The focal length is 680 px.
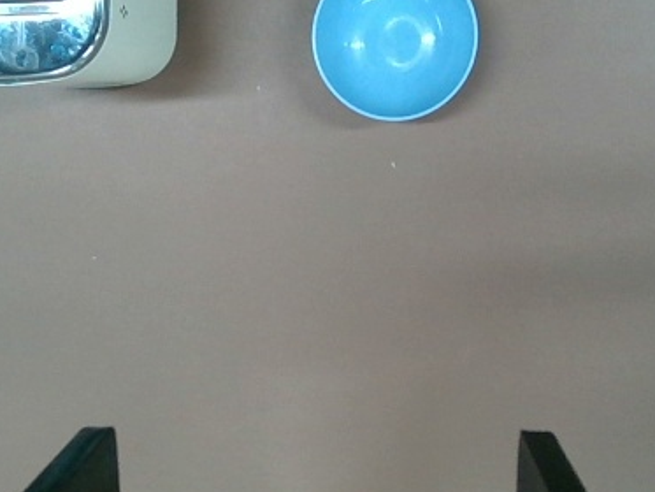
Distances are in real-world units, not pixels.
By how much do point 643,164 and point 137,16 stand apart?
1.460 feet

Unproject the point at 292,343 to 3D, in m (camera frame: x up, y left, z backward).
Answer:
(-0.093, 0.033, -0.659)

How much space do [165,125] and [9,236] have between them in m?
0.187

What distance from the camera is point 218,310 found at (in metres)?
0.658

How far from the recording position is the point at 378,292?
2.106 feet

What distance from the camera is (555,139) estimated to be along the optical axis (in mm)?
599

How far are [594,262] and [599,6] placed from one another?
230mm

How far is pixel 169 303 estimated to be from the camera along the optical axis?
2.167 ft

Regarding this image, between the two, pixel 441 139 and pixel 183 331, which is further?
pixel 183 331

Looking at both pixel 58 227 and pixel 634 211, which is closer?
pixel 634 211

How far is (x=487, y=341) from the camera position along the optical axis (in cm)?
64.4

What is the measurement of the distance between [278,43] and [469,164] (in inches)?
8.01

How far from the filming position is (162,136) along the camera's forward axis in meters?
0.627

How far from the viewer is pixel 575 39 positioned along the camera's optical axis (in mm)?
579

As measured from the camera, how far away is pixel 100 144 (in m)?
0.633

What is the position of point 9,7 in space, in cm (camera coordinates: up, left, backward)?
(15.5, 20.6, -44.2)

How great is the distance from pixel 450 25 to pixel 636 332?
334 mm

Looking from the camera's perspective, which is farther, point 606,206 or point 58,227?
point 58,227

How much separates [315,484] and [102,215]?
13.17 inches

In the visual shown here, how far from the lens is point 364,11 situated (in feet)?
1.865

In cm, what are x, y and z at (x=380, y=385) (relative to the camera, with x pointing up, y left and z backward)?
(-13.4, -5.1, -66.1)
